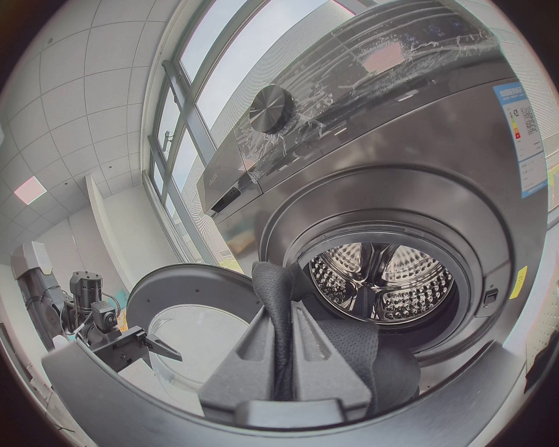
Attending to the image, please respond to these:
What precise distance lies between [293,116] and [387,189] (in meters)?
0.124

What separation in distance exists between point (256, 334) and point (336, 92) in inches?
7.47

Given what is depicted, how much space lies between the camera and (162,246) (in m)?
2.834

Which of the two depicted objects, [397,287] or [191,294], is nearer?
[191,294]

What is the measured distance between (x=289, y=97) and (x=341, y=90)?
5.7 cm

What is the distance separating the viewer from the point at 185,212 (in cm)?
223.7

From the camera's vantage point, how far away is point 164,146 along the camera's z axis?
170.0 cm

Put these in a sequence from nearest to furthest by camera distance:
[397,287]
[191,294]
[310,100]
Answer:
[310,100] → [191,294] → [397,287]

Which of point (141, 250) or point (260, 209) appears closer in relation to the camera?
point (260, 209)

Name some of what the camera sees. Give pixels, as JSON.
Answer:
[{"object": "garment", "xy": [350, 356]}]

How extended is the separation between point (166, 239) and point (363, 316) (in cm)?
378.7

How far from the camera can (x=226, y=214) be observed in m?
0.307

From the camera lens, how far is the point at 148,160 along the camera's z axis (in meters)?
2.437

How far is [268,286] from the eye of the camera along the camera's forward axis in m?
0.089

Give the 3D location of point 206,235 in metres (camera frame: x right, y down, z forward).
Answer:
(-1.091, 0.184, 2.111)

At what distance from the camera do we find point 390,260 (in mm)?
427

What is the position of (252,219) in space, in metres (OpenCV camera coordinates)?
(-0.050, -0.006, 0.265)

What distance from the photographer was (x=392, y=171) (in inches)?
4.72
